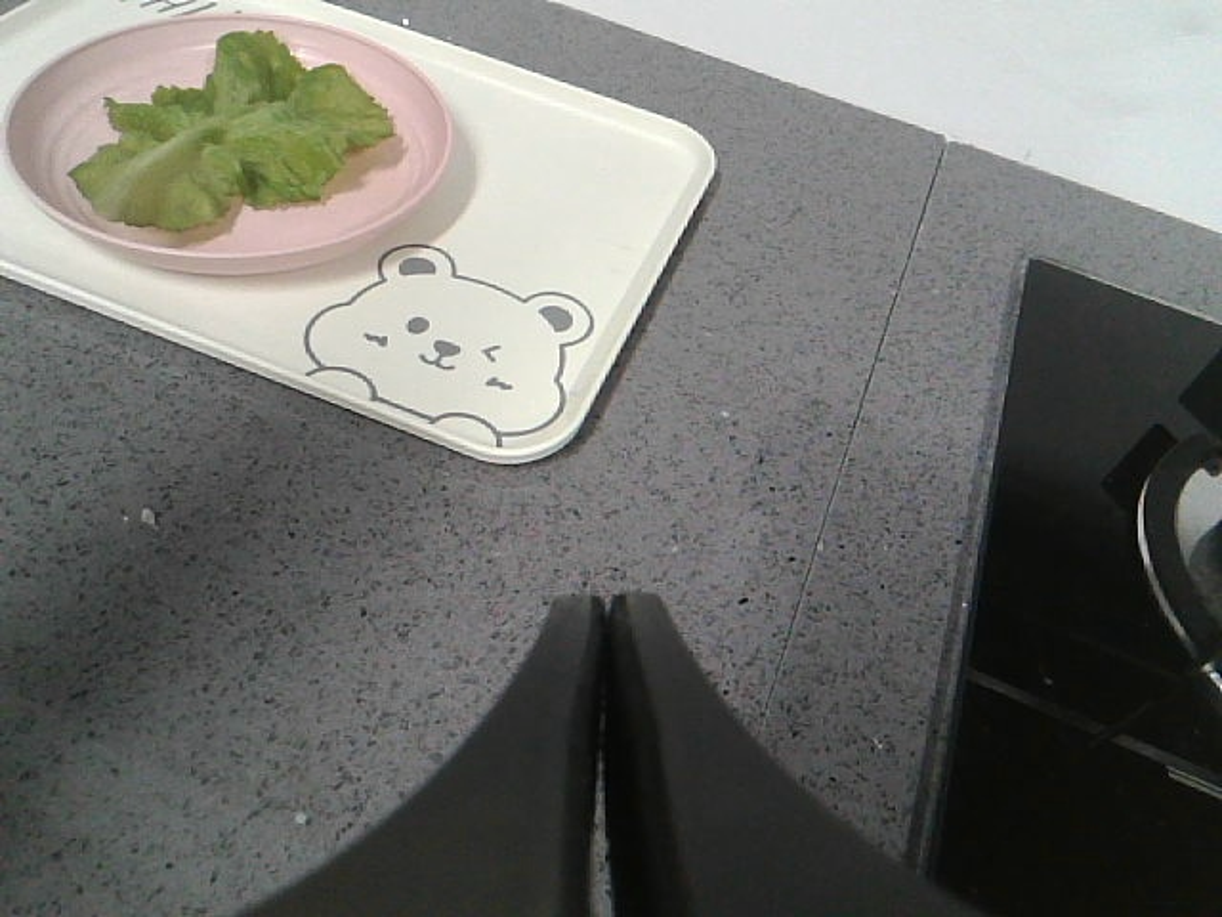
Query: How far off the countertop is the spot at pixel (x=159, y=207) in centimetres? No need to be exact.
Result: 3 cm
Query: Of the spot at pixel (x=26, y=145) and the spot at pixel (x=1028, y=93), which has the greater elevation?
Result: The spot at pixel (x=1028, y=93)
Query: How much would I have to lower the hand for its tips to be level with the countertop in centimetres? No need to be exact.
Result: 19 cm
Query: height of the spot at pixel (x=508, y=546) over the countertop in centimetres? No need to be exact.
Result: 0 cm
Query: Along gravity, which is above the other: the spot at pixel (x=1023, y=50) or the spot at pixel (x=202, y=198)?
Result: The spot at pixel (x=1023, y=50)
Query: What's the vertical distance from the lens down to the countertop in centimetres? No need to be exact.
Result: 30 cm
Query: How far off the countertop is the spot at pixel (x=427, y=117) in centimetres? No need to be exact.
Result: 2 cm
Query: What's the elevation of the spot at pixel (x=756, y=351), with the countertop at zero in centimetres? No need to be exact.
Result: 0 cm
